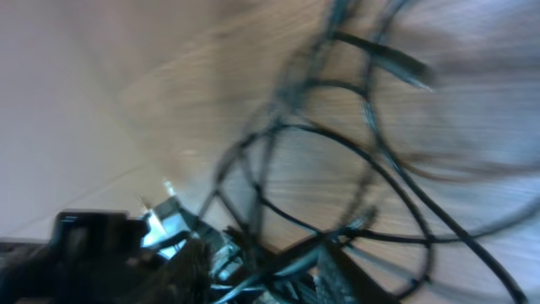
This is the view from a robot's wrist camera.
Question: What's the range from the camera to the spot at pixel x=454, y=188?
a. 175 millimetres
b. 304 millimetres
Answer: a

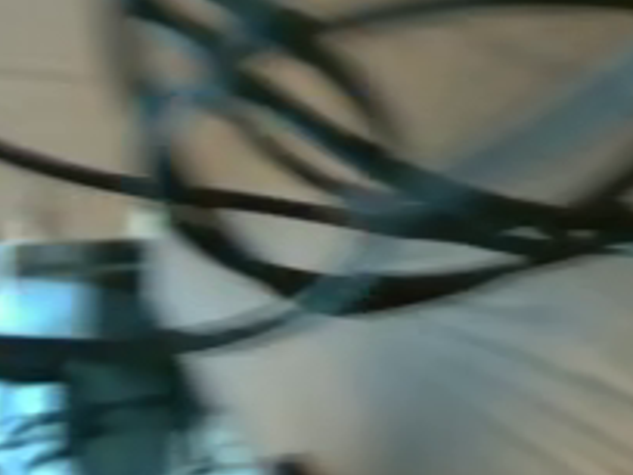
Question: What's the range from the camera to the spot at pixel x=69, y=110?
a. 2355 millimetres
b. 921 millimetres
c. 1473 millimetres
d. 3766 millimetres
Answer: b

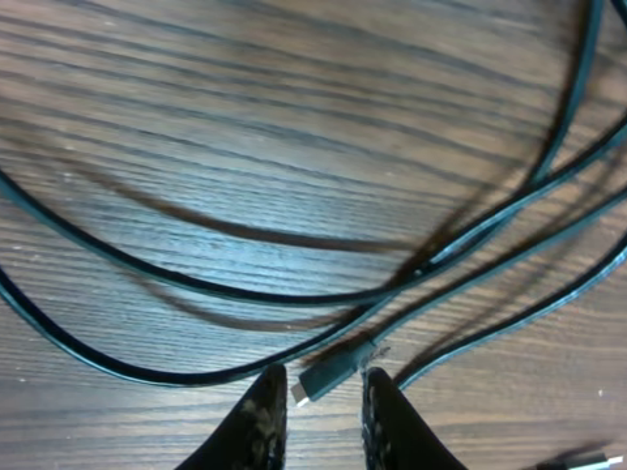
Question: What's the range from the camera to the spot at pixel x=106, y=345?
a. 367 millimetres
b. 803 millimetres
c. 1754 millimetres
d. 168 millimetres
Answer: d

